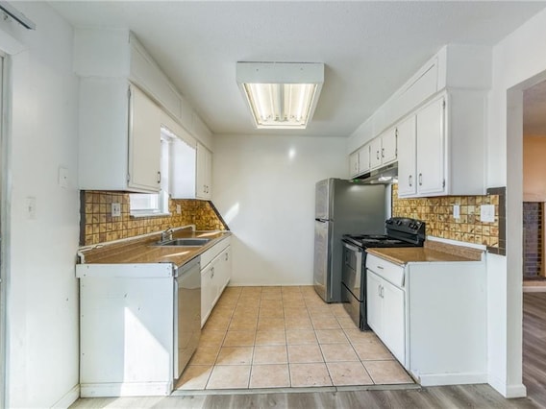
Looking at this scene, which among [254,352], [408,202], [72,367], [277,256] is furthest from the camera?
[277,256]

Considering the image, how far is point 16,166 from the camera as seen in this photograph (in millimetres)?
1487

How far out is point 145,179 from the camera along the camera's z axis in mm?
2161

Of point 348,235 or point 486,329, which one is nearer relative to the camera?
point 486,329

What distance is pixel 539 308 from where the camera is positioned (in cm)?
340

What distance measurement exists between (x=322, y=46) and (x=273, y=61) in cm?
40

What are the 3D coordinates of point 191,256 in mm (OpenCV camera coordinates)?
(-630, 409, 2256)

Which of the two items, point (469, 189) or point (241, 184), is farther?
point (241, 184)

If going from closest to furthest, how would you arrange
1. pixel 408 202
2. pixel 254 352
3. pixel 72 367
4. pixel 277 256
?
pixel 72 367
pixel 254 352
pixel 408 202
pixel 277 256

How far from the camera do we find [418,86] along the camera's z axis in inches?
89.8

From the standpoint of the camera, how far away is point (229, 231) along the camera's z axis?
173 inches

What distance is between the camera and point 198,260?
2.49 meters

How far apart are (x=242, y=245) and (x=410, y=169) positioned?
275 centimetres

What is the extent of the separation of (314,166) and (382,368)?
2.95 meters

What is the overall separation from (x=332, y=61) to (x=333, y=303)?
2800 mm

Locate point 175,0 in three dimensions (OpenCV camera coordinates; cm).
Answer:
(-52, -109, 155)

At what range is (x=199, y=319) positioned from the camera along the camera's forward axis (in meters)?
2.47

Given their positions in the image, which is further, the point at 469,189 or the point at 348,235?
the point at 348,235

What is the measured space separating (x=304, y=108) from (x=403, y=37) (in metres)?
1.15

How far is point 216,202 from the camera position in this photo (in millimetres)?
4443

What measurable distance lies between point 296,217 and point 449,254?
2406mm

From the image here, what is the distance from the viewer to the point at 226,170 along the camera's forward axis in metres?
4.46

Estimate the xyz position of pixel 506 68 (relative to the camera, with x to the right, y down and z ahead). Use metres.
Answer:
(1.55, -0.90, 1.84)
